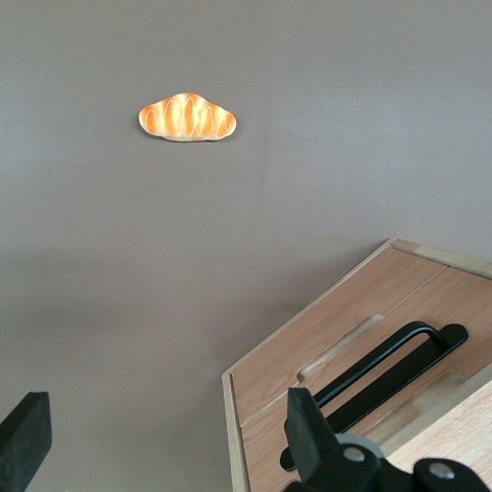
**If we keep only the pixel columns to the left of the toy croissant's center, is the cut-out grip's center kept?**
no

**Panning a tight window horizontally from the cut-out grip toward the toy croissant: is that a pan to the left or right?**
left

